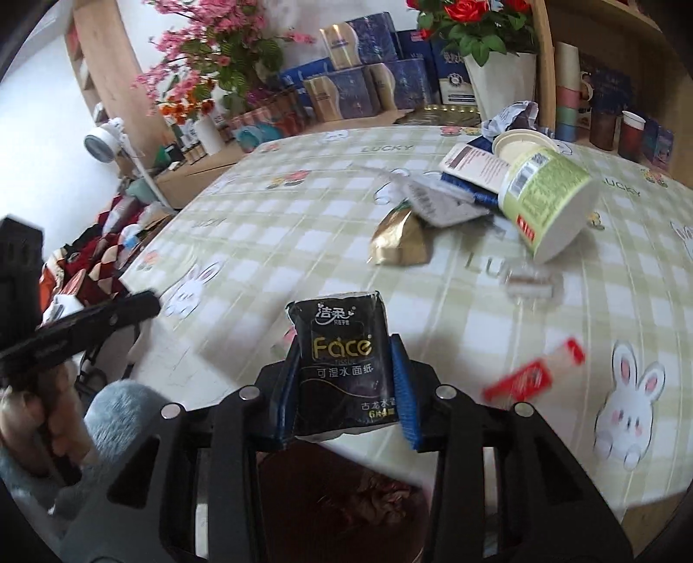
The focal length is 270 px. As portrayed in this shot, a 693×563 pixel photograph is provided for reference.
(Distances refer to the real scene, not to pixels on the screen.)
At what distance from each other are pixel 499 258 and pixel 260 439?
228mm

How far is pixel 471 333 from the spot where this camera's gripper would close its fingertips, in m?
0.102

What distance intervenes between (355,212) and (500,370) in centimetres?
23.5

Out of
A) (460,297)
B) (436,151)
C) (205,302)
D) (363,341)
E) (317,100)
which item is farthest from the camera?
(317,100)

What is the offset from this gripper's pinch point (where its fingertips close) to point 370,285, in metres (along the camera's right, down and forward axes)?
(0.020, -0.030, 0.104)

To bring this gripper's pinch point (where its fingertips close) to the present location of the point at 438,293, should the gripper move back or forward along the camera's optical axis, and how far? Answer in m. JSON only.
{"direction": "forward", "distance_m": 0.079}

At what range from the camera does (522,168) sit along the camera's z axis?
0.144 m

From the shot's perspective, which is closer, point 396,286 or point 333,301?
point 333,301

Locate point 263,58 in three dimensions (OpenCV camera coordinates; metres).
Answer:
(-0.343, -0.897, 0.775)

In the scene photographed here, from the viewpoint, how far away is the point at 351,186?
361 millimetres

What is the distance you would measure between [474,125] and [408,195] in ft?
1.613

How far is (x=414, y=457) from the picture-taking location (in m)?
0.133

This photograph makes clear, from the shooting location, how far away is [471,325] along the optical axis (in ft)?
0.594

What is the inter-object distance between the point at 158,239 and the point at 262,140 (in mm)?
470

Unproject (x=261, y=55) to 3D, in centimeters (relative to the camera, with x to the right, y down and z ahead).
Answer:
(-34.0, -88.4, 74.3)

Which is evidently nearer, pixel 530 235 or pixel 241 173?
pixel 530 235

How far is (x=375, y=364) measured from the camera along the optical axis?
106 mm

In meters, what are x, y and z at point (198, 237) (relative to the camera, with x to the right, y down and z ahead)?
(-0.255, -0.069, 0.403)

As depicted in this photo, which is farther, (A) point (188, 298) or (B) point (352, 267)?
(A) point (188, 298)

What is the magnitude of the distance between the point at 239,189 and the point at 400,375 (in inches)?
19.92

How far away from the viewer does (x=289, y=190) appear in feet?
1.337

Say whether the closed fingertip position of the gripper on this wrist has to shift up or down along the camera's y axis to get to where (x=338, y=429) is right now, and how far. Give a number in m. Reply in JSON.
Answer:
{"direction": "down", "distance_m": 0.023}

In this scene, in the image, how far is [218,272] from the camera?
31.5 cm

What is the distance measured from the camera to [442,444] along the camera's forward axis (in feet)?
0.208

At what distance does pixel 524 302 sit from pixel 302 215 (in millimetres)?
279

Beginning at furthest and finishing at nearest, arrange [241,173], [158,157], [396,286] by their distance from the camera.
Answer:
1. [158,157]
2. [241,173]
3. [396,286]

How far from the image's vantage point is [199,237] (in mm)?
402
